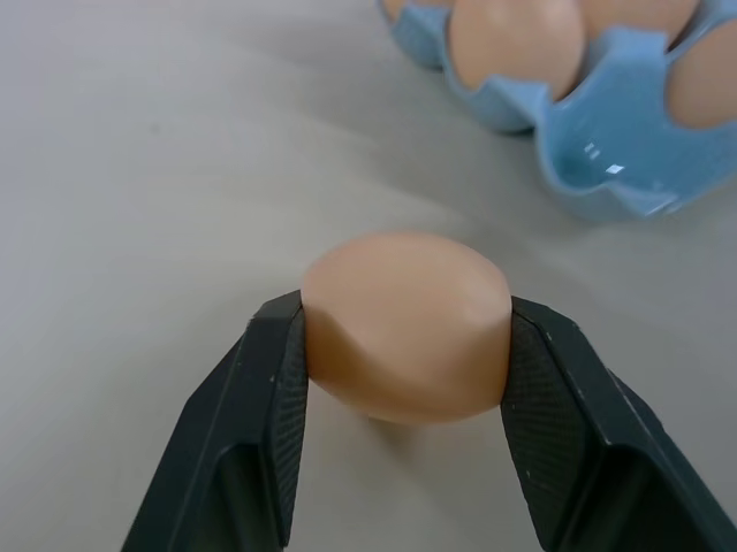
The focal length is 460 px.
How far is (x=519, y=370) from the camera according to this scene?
3.19 inches

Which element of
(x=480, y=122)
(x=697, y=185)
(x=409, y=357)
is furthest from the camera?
(x=480, y=122)

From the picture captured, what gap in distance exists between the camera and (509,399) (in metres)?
0.09

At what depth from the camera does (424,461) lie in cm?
9.0

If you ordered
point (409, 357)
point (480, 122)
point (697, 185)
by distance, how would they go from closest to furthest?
point (409, 357) < point (697, 185) < point (480, 122)

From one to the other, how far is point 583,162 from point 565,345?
0.09m

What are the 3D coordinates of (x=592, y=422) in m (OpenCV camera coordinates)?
(0.030, 0.020, 0.061)

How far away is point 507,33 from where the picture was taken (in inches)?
5.11

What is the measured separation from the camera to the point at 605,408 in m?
0.06

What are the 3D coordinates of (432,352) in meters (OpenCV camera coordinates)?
(0.012, 0.014, 0.082)

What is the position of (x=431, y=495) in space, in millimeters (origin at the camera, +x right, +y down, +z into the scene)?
(12, 42, 87)

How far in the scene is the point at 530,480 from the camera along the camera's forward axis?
0.07 meters

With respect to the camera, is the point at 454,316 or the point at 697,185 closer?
the point at 454,316

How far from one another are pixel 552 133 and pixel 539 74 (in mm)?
18

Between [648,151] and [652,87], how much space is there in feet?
0.06

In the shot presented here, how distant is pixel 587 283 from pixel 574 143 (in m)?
0.04

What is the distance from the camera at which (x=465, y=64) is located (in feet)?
0.46

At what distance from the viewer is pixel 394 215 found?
0.14 metres

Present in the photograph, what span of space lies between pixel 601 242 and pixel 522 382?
78 mm

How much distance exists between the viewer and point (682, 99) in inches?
5.40

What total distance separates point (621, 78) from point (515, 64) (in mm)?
31

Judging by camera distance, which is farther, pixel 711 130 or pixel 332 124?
pixel 332 124

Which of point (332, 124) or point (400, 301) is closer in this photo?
point (400, 301)
